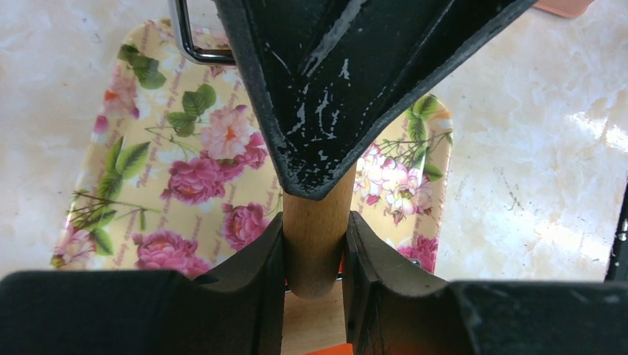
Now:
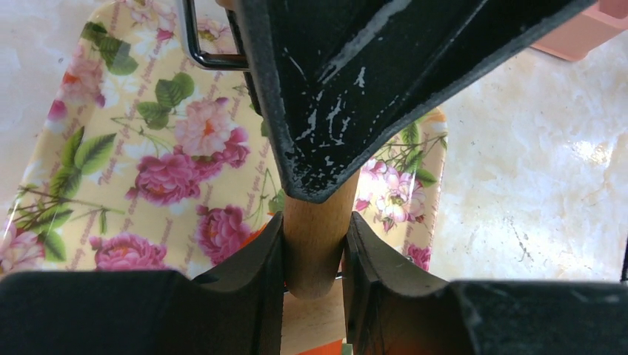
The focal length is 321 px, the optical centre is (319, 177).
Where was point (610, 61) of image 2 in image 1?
[612, 17]
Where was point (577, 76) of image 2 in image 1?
[575, 33]
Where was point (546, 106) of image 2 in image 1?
[540, 62]
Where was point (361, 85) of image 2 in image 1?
moved
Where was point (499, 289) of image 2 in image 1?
on the gripper
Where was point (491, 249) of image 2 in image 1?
[480, 197]
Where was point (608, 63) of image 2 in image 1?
[610, 19]
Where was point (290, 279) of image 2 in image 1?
on the gripper
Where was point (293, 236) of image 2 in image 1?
on the gripper
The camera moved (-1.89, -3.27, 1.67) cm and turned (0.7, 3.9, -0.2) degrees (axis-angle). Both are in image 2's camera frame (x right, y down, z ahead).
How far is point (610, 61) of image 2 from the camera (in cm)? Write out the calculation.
Match in image 1: (612, 17)
Lens distortion: small
With the camera's turn undone = (612, 17) rotated by (-0.7, -3.9, 0.2) degrees = (573, 32)
Parallax in x = 573 - 610 = -37 px
Pixels from centre = 573 - 319 = 254 px
Depth = (focal length * move right - pixels from centre * move ahead) / parallax = (321 * (-1.89) - 254 * 1.67) / (-37) = (-606.69 - 424.18) / (-37) = -1030.87 / (-37) = 27.9 cm
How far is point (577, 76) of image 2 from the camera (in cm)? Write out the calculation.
Match in image 1: (575, 33)
Lens distortion: small
With the camera's turn undone = (575, 33) rotated by (-0.7, -3.9, 0.2) degrees = (540, 45)
Parallax in x = 540 - 577 = -37 px
Pixels from centre = 540 - 319 = 221 px
Depth = (focal length * move right - pixels from centre * move ahead) / parallax = (321 * (-1.89) - 221 * 1.67) / (-37) = (-606.69 - 369.07) / (-37) = -975.76 / (-37) = 26.4 cm
